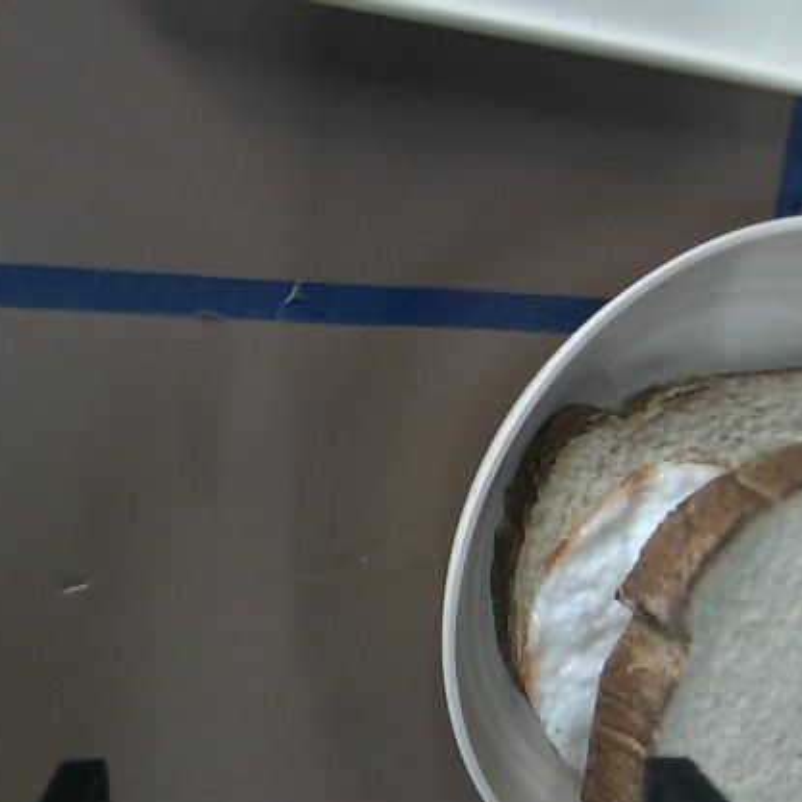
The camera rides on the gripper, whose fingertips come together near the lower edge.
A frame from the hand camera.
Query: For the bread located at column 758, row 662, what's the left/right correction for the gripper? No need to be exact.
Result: right: 3 inches
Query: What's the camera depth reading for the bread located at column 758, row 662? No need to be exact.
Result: about 8 inches
